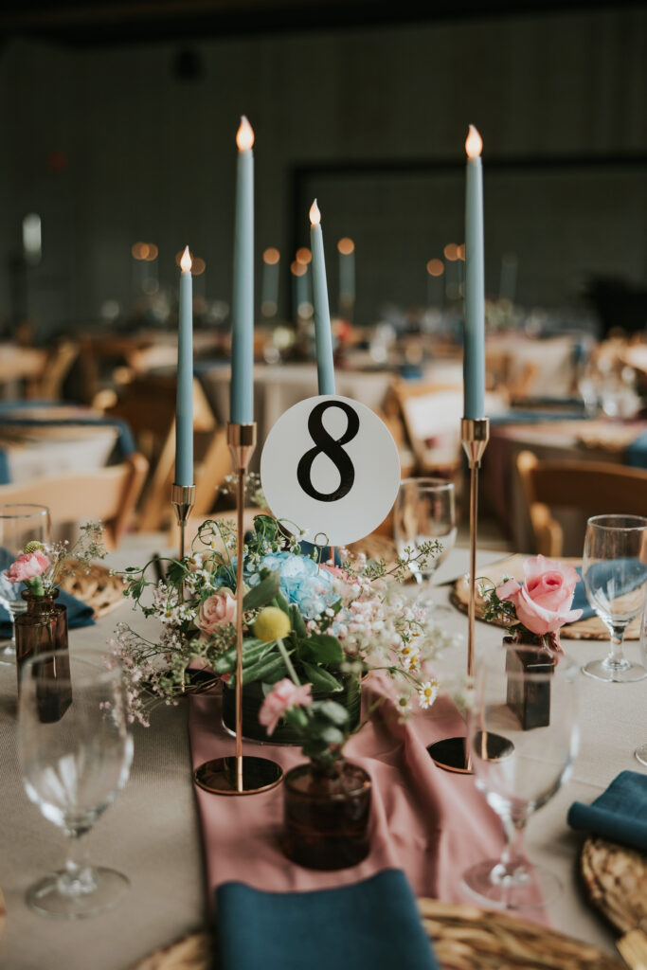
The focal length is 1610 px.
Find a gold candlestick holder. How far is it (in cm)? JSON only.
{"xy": [240, 765], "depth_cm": 126.5}
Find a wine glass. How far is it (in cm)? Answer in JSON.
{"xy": [519, 763], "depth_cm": 111.1}
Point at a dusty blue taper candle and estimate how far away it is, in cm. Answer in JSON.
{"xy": [244, 281], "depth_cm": 118.4}
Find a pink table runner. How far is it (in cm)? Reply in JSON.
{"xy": [402, 809], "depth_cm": 124.2}
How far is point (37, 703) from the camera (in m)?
1.088
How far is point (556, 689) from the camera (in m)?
1.089
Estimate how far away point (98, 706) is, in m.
1.100
